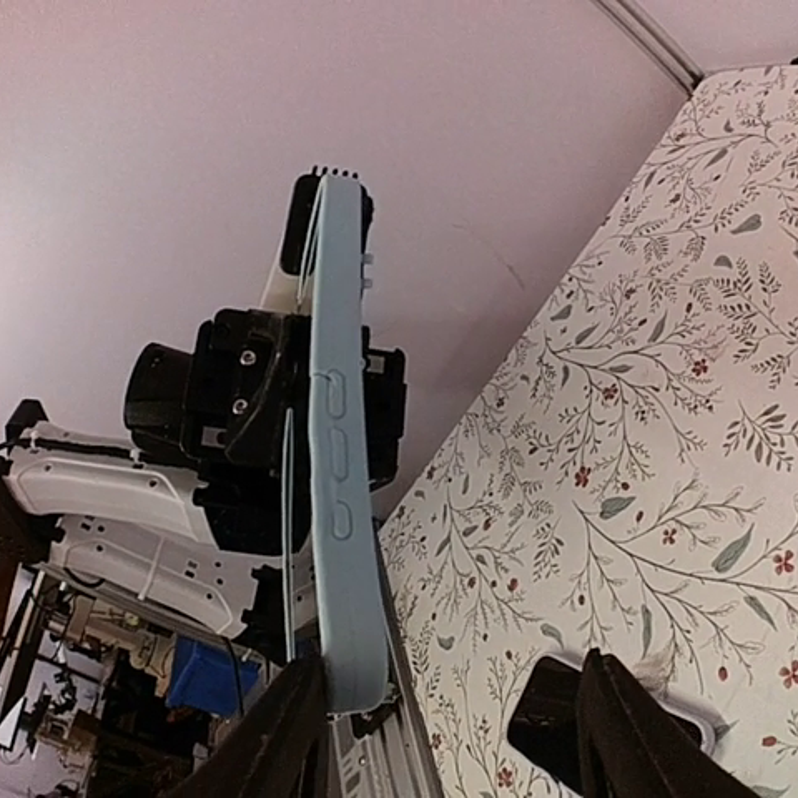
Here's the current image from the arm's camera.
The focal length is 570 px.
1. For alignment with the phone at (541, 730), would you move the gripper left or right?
right
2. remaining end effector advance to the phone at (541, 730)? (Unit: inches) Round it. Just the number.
5
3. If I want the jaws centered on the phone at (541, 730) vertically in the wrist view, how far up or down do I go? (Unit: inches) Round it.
down by 10
